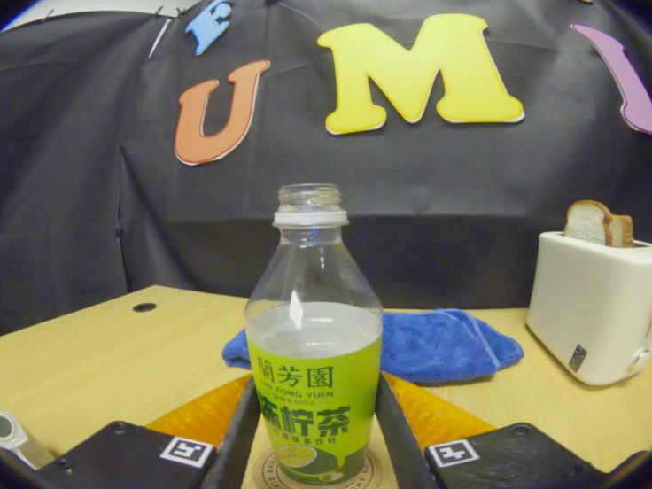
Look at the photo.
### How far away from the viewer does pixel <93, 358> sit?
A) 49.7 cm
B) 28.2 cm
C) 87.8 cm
B

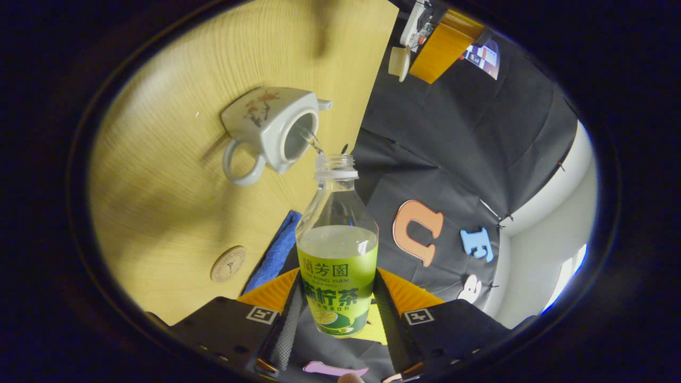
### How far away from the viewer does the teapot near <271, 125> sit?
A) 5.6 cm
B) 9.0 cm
B

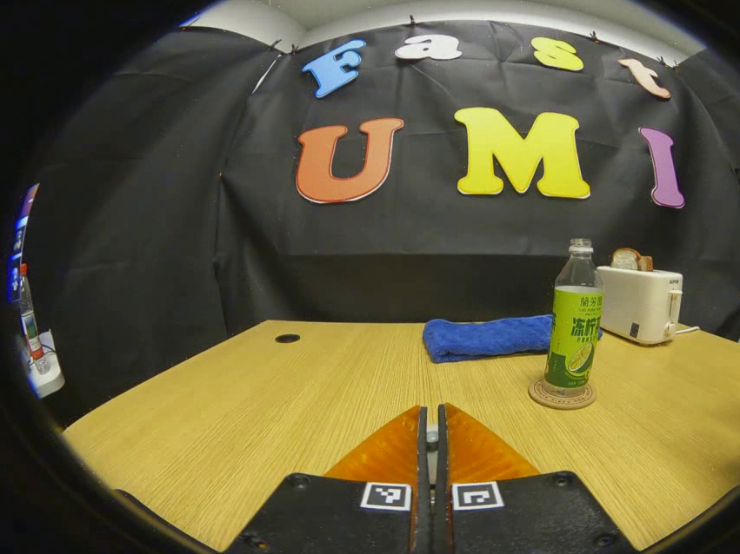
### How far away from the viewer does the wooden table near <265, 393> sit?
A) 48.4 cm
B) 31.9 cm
B

